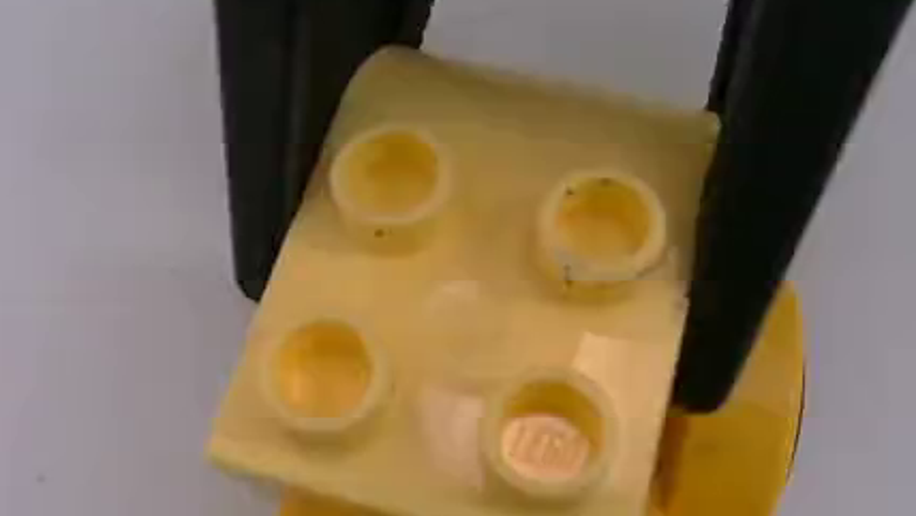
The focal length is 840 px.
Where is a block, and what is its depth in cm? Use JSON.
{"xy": [454, 369], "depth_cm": 6.6}
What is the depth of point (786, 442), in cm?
8.5
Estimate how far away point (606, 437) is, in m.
0.061
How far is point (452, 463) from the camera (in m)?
0.063
